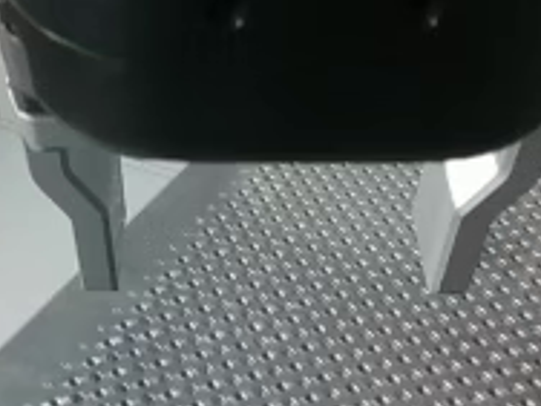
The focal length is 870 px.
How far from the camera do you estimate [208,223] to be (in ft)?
2.29

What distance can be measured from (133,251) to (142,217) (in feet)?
0.14

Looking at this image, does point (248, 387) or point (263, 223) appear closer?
point (248, 387)

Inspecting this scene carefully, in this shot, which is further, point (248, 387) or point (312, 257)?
point (312, 257)

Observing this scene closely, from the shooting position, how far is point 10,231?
181.8 centimetres

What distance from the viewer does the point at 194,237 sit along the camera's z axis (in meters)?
0.68

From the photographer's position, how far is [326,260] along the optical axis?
665 millimetres

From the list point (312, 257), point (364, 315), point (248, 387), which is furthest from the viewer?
point (312, 257)

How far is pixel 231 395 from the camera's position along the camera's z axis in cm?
55.2

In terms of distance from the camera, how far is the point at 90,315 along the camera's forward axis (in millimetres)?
605

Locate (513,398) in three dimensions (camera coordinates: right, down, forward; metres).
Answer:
(0.153, 0.124, 0.561)

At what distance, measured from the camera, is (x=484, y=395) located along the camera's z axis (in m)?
0.56

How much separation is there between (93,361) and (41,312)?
62 millimetres

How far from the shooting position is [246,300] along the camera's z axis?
2.047 feet

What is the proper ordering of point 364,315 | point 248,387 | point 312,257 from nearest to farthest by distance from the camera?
1. point 248,387
2. point 364,315
3. point 312,257

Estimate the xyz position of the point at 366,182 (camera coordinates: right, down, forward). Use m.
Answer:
(0.082, -0.017, 0.750)

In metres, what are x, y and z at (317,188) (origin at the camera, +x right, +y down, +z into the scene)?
(0.040, -0.012, 0.739)

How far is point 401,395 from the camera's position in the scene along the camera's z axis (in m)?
0.56

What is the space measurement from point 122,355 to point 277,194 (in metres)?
0.22

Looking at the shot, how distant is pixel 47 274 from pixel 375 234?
3.761 feet

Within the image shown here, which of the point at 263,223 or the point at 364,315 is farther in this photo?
the point at 263,223

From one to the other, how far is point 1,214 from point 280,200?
50.70 inches

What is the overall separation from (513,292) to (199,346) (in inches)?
9.11
